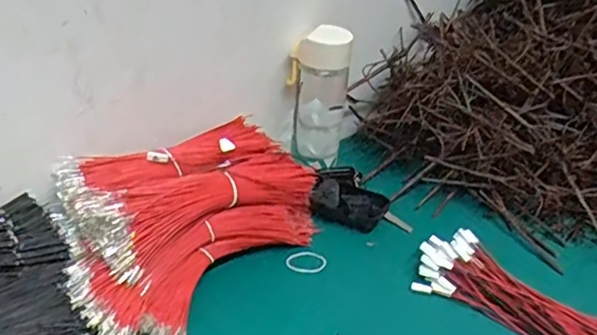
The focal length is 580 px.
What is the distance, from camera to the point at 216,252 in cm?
56.2

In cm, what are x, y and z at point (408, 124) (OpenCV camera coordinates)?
(13.6, -5.3, 70.7)

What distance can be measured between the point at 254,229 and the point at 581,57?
1.546ft

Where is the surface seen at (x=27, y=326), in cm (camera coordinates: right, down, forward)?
(-21.3, 12.5, 45.2)

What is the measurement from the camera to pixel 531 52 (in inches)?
27.38

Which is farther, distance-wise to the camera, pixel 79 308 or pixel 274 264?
pixel 274 264

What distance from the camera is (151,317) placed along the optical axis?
48.8cm

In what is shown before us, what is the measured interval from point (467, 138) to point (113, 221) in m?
0.406

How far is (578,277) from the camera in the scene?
62.5 cm

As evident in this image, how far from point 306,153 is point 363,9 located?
0.756ft

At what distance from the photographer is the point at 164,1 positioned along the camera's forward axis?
891mm

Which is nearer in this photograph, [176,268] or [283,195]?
[176,268]

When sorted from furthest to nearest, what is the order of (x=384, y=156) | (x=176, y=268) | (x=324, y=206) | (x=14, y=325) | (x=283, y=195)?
(x=384, y=156) > (x=324, y=206) > (x=283, y=195) > (x=176, y=268) > (x=14, y=325)

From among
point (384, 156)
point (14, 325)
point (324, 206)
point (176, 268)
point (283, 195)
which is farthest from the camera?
point (384, 156)

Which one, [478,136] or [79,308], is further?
[478,136]

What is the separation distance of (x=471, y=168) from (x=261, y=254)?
0.893ft

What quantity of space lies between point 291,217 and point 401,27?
348 mm

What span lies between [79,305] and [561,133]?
55.9cm

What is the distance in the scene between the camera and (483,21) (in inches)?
29.94

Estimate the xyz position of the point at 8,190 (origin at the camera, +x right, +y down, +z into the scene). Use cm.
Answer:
(-26.2, 2.1, 52.0)

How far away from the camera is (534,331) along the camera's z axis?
537mm

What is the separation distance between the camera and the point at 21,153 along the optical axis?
52.6 cm

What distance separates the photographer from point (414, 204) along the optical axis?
688mm
